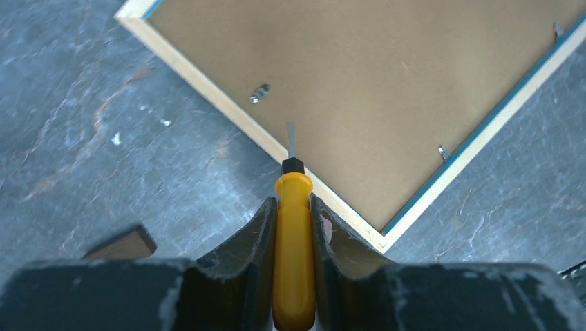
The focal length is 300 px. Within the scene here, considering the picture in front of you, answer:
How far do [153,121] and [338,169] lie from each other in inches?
7.27

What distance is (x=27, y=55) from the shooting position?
0.829 ft

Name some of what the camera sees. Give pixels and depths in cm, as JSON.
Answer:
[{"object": "yellow-handled screwdriver", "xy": [293, 235], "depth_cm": 11.6}, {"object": "fibreboard", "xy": [387, 90], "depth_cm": 29.8}]

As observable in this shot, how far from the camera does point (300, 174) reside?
5.93 inches

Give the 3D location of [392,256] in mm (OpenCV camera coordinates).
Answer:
(110, 105, 346)

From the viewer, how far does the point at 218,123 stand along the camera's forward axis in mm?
289

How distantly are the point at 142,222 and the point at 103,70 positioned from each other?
5.73 inches

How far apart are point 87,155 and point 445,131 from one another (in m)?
0.355

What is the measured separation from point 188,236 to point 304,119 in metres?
0.167

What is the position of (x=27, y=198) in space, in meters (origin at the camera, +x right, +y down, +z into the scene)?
(-0.249, 0.030, 0.273)

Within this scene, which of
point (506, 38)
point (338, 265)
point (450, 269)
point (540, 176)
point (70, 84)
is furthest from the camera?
point (540, 176)

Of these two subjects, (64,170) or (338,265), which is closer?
(338,265)

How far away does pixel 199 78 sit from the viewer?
260mm

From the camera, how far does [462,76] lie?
1.011 ft

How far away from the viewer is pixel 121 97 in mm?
271

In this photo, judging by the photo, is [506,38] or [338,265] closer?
[338,265]

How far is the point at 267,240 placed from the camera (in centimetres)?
9.3

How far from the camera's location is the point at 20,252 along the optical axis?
11.04 inches
